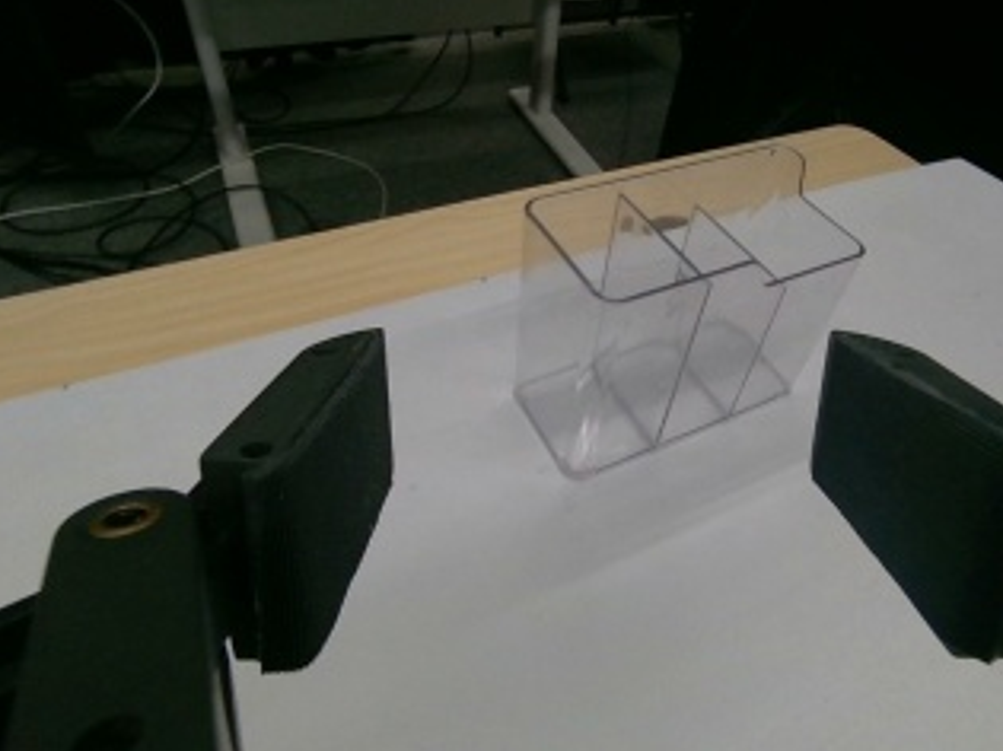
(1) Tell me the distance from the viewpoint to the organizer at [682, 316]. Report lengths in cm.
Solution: 24.2
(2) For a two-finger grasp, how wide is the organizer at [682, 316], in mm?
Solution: 145
